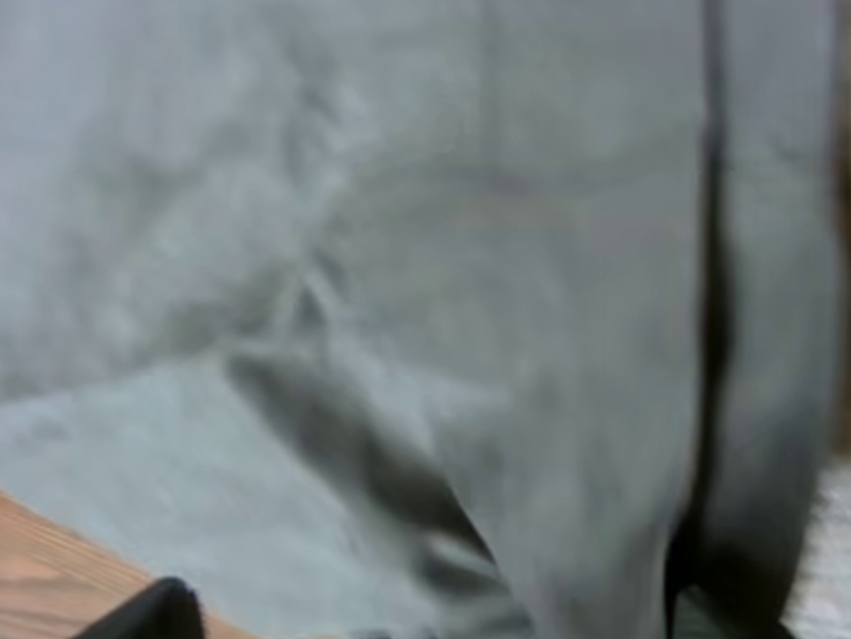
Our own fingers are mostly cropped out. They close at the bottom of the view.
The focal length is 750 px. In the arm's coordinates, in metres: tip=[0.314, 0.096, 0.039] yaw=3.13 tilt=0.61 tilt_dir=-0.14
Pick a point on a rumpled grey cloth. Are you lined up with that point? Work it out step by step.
Rumpled grey cloth: pixel (282, 236)
Going straight down, the gripper lands at: (595, 462)
Gap right in the image ≈ -0.078 m
Gap up in the image ≈ 0.030 m
Image right, in the arm's axes = (cos(yaw), sin(yaw)) = (cos(3.13), sin(3.13)) = (-1.000, 0.012)
Image up, in the arm's axes = (-sin(yaw), cos(yaw)) = (-0.012, -1.000)
Move = gap right × image right + gap up × image up = -0.078 × (-1.000, 0.012) + 0.030 × (-0.012, -1.000) = (0.078, -0.031) m
Goal = tip + move = (0.314, 0.096) + (0.078, -0.031) = (0.392, 0.065) m
Length of the move = √(0.078² + (-0.031)²) = 0.084 m
Lined up (within 0.02 m)? 0.084 ≥ 0.02, so no
